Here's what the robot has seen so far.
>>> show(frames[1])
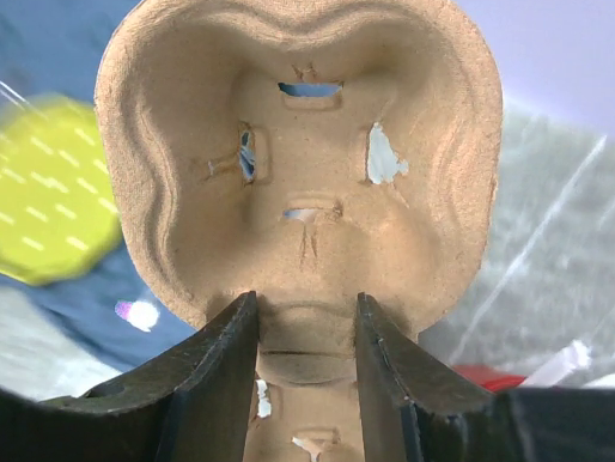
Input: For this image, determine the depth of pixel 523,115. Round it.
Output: I'd estimate 48 centimetres.
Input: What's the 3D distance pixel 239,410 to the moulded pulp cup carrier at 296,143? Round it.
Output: Approximately 9 centimetres.
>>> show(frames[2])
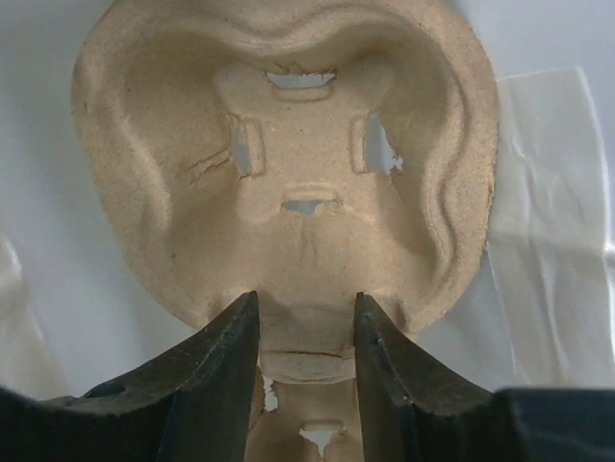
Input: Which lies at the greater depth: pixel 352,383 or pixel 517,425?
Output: Pixel 352,383, it's more distant.
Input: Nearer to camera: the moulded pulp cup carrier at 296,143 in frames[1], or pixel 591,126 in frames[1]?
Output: Looks like the moulded pulp cup carrier at 296,143 in frames[1].
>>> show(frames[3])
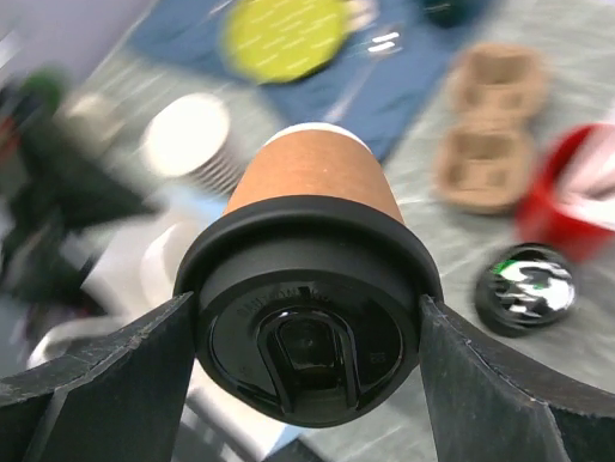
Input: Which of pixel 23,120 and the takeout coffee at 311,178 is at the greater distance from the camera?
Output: I think pixel 23,120.
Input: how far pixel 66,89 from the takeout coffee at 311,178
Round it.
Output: Roughly 66 centimetres in a straight line.
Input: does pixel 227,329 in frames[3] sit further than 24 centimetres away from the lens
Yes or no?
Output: no
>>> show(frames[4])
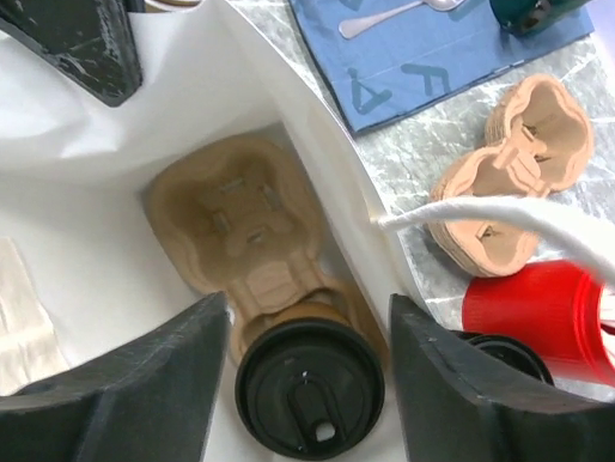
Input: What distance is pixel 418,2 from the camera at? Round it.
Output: 50 centimetres, roughly.
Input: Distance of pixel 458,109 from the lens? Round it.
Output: Looks like 50 centimetres.
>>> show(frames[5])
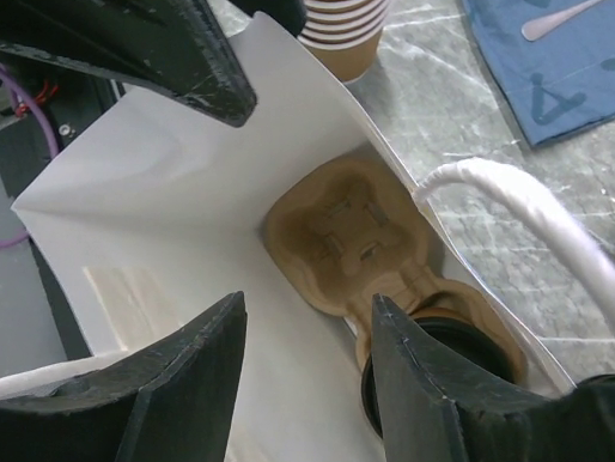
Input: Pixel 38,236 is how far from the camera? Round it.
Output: The camera is 19 centimetres from pixel 38,236.
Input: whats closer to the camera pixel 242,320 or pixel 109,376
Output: Pixel 109,376, I think.
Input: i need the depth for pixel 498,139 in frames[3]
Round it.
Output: Its depth is about 56 centimetres.
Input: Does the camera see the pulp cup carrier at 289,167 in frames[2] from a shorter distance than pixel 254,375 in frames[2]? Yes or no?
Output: no
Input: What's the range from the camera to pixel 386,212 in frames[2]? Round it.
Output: About 16 centimetres from the camera.
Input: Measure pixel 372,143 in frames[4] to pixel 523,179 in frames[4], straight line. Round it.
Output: Close to 15 centimetres.
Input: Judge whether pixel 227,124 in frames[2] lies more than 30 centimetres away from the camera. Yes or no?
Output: no
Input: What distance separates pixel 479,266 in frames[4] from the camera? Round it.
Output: That's 41 centimetres.
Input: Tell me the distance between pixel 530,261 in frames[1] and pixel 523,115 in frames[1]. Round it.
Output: Around 15 centimetres.
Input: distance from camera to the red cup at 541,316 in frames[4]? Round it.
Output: Roughly 38 centimetres.
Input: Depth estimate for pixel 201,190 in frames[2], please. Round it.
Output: That's 15 centimetres.
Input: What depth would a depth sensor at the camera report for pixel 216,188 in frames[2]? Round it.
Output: Depth: 15 centimetres.
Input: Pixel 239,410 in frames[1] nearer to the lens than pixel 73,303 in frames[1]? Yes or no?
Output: yes
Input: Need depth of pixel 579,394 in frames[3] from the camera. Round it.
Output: Somewhere near 7 centimetres.
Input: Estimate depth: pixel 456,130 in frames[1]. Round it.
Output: The camera is 12 centimetres from pixel 456,130 in frames[1].
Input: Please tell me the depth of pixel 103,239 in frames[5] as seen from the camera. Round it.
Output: Close to 21 centimetres.
